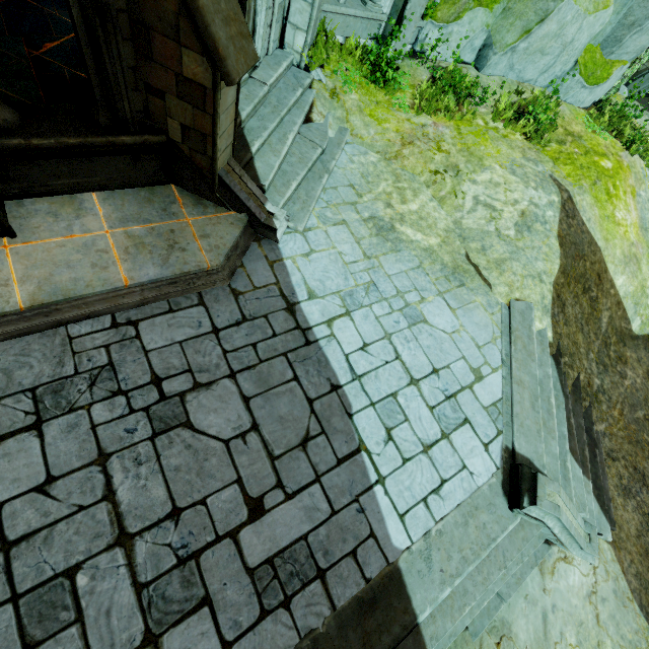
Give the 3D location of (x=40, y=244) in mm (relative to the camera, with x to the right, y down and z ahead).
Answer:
(-3725, -1043, 4250)

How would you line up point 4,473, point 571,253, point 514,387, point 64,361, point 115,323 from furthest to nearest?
1. point 571,253
2. point 514,387
3. point 115,323
4. point 64,361
5. point 4,473

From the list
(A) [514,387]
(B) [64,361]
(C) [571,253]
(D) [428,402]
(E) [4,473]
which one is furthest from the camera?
(C) [571,253]

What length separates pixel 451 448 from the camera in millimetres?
5137

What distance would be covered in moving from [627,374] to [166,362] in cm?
1105

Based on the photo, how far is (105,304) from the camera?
439 cm

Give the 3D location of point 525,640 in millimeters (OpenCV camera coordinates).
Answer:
(2997, 4704, 4832)

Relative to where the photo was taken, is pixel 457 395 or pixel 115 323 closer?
pixel 115 323

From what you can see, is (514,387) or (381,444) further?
(514,387)

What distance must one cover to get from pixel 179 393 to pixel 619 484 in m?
9.25

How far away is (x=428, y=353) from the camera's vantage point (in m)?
5.82

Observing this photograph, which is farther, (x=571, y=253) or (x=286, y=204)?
(x=571, y=253)

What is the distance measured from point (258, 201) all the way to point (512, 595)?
7445mm

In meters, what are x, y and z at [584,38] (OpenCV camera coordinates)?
(7.58, -8.35, 9.45)

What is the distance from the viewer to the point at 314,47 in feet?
24.4

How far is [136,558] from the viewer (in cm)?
343

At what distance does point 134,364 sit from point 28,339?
1232 millimetres

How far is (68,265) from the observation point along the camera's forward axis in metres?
4.25

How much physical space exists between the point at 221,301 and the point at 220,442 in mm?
2077

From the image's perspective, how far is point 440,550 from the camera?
173 inches

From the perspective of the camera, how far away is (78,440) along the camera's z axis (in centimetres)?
371

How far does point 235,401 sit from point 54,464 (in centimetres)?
202

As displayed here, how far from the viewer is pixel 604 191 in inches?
367
